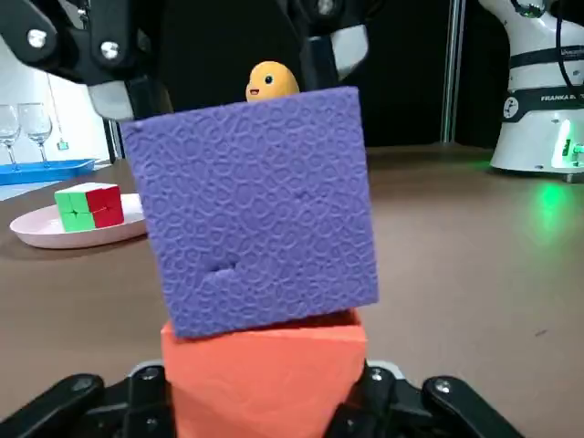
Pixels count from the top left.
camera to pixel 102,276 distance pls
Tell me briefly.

Its depth is about 30.5cm.

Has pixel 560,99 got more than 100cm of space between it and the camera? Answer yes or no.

No.

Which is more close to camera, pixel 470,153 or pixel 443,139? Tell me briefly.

Pixel 470,153.

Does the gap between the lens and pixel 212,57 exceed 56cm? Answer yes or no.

Yes.

